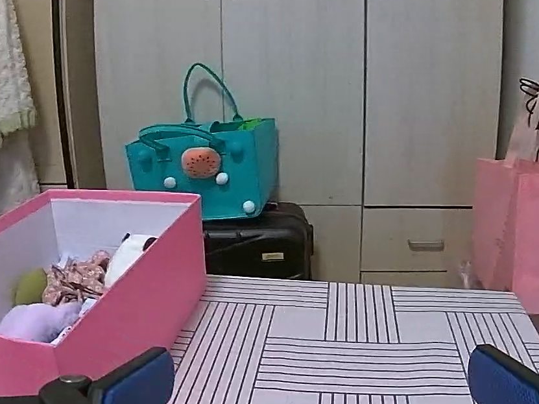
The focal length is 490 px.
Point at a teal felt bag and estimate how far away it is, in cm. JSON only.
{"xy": [227, 164], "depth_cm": 99.4}
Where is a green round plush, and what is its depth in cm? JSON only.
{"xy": [28, 290], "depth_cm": 43.6}
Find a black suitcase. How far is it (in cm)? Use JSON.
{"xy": [274, 246], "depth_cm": 103.8}
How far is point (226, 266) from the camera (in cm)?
104.1
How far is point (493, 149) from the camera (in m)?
1.16
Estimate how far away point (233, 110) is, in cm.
112.3
